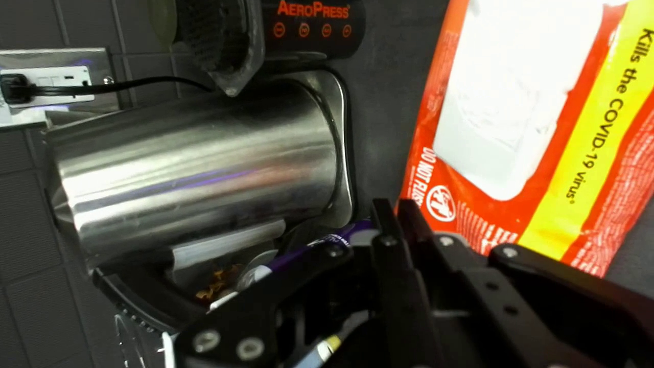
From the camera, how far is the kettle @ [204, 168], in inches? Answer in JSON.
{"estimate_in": 11.8}

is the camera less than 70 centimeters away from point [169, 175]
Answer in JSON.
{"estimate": true}

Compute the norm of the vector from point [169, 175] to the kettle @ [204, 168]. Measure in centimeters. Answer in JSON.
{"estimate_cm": 2.6}

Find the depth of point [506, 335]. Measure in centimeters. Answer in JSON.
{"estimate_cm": 7.7}

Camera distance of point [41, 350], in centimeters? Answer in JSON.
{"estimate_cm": 37.3}

